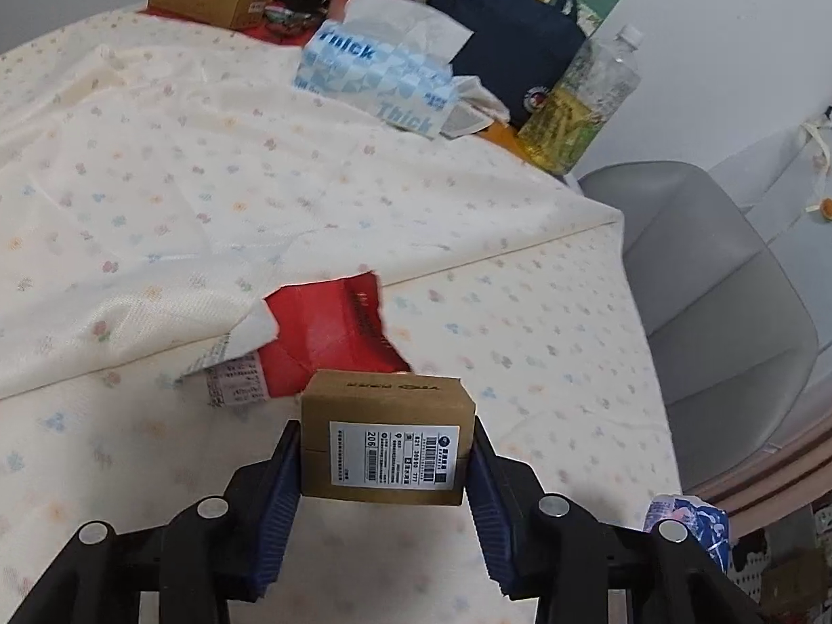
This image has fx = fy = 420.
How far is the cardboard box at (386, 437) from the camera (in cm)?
10.9
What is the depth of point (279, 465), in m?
0.095
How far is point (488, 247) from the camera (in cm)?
28.0
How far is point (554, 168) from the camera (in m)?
0.492
